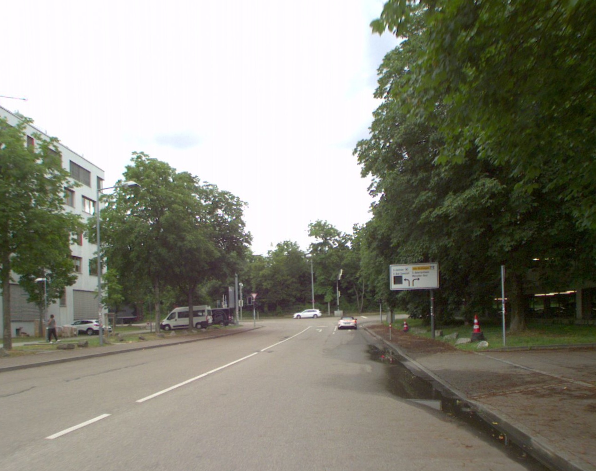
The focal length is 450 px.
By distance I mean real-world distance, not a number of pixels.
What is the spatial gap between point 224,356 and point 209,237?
24831 mm

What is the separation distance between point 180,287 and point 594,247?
33806mm

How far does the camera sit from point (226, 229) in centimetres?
4073

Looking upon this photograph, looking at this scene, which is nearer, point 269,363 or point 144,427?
point 144,427

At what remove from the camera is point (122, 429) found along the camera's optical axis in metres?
5.69

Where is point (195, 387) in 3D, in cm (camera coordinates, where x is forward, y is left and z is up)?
(962, 234, -334)

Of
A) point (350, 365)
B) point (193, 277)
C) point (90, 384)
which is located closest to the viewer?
point (90, 384)

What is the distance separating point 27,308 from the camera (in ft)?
133

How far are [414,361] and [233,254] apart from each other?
2613 cm

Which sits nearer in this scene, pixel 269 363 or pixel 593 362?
pixel 593 362

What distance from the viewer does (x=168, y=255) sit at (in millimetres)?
32308

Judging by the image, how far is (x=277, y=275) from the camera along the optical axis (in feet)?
262

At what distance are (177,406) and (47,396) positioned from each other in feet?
9.28

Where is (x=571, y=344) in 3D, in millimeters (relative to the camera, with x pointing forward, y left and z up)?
(16422, -9405, -3819)

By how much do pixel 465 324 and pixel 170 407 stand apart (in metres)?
25.0

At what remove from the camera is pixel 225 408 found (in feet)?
24.2

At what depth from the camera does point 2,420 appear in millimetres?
5941

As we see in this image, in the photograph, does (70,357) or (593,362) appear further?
(70,357)

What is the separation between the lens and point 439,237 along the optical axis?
19799 millimetres

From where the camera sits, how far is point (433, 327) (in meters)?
31.3

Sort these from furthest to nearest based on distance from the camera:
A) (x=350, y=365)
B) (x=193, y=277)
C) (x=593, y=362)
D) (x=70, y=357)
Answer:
(x=193, y=277) > (x=70, y=357) > (x=350, y=365) > (x=593, y=362)

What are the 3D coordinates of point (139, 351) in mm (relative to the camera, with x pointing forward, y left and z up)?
(20069, 7490, -5298)

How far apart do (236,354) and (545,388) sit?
1196cm
